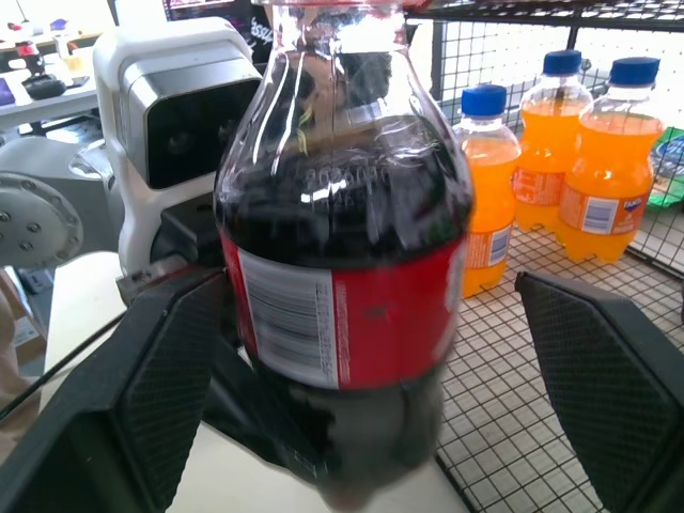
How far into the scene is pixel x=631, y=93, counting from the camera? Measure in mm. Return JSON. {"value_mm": 312}
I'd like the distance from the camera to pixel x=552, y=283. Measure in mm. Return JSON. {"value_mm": 88}
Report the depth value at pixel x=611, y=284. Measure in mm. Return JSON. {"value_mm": 344}
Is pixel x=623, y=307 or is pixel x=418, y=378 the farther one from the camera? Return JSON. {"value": "pixel x=418, y=378"}
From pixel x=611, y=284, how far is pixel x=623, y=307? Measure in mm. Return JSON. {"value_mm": 323}
